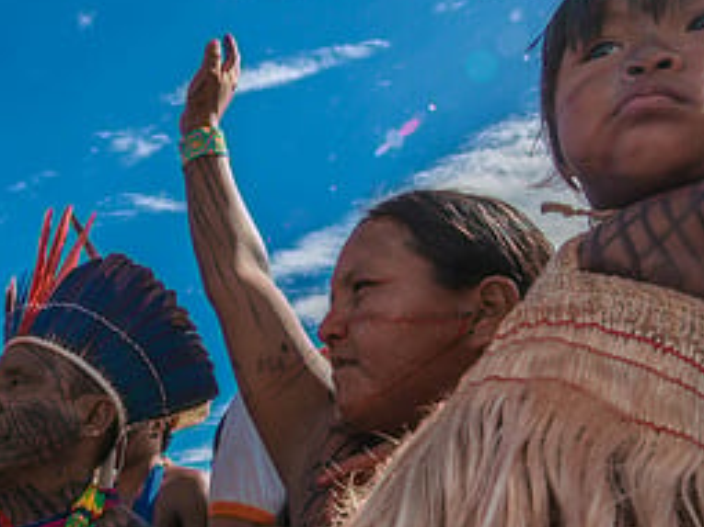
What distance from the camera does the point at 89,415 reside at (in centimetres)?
281

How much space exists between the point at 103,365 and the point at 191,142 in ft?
3.22

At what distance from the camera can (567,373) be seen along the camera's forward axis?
119cm

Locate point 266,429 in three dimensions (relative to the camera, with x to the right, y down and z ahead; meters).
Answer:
(-0.20, 0.38, 1.99)

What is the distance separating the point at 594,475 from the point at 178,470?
11.4ft

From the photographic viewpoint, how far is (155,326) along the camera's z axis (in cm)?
299

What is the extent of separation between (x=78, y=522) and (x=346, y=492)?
115cm

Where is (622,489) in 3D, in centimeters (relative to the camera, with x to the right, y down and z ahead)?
(31, 27, 111)

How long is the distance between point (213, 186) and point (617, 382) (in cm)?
130

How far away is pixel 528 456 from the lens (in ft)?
3.78

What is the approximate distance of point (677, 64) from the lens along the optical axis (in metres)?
1.36

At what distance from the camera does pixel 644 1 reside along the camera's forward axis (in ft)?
4.65

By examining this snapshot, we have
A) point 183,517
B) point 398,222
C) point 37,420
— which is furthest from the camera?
point 183,517

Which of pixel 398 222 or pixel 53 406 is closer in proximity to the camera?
pixel 398 222

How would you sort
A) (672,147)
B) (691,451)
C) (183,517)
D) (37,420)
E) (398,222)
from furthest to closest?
(183,517) → (37,420) → (398,222) → (672,147) → (691,451)

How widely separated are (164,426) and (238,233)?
2.16m

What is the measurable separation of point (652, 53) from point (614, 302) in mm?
384

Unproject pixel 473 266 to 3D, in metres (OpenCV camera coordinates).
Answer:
(0.23, 0.01, 1.85)

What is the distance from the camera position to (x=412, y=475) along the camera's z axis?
1.21m

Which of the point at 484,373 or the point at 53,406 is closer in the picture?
the point at 484,373

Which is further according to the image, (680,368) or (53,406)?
(53,406)

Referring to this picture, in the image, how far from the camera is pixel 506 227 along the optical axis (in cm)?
198

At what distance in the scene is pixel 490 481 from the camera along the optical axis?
114 centimetres
